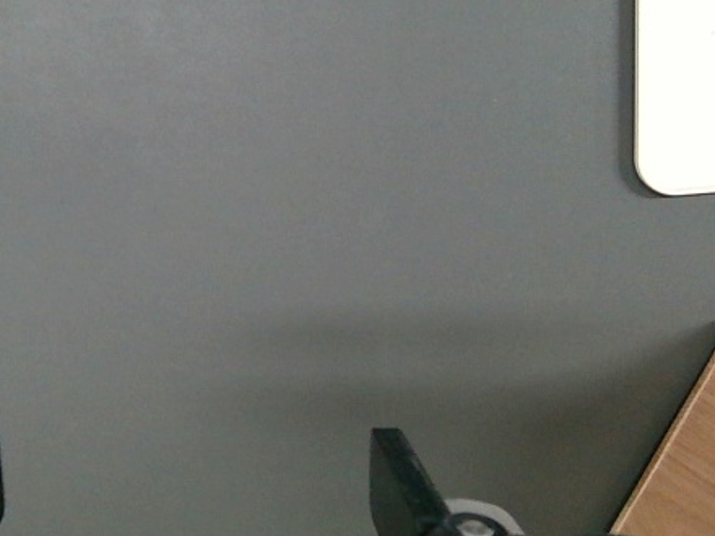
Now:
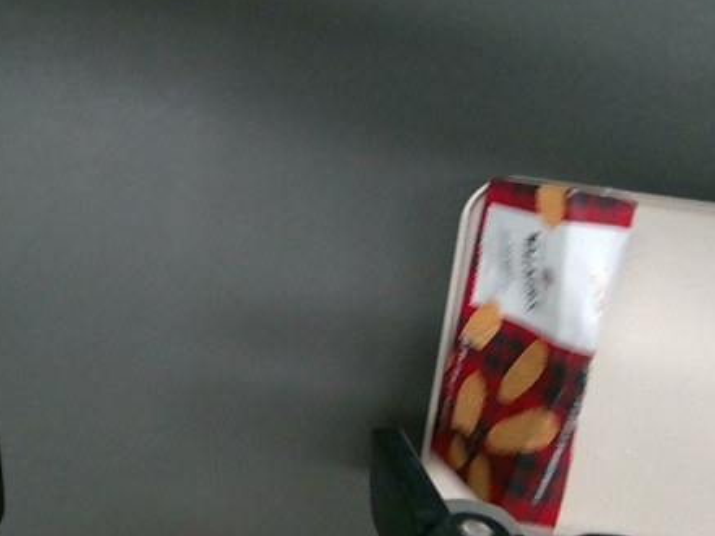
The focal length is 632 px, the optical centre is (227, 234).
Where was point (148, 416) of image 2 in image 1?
[389, 164]
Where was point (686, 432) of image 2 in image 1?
out of view
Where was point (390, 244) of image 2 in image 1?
out of view
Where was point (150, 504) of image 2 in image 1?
[404, 241]
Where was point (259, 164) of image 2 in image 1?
out of view
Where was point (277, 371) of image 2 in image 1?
[494, 99]
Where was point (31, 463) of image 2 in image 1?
[295, 228]
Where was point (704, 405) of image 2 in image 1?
out of view
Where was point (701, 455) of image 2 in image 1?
out of view
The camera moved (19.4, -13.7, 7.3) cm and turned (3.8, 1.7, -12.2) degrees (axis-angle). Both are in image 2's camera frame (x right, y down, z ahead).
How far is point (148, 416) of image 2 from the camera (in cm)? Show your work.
Same point in image 1: (389, 164)
Lens distortion: small
Corrected for the turn = (389, 164) rotated by (-3.8, -1.7, 12.2) degrees = (375, 240)
Shift in x = 375 - 148 = 227 px
Pixels from centre = 375 - 227 = 148 px
Depth = (focal length * move right - pixels from centre * move ahead) / shift = (632 * 19.4 - 148 * 7.3) / 227 = (12260.8 - 1080.4) / 227 = 11180.4 / 227 = 49.3 cm
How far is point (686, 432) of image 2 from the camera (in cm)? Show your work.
Same point in image 1: out of view, so can't triangulate
Estimated depth ≈ 47.6 cm
